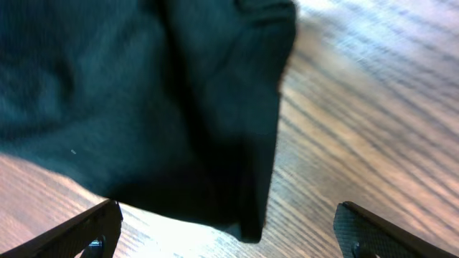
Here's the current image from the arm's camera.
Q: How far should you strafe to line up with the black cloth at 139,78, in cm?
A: Left: 5.6 cm
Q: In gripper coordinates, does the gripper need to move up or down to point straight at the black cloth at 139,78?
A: Up
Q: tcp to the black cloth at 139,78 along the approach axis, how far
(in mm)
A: 74 mm
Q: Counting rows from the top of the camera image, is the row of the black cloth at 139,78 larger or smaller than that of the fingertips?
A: Smaller
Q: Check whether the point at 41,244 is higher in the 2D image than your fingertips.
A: No
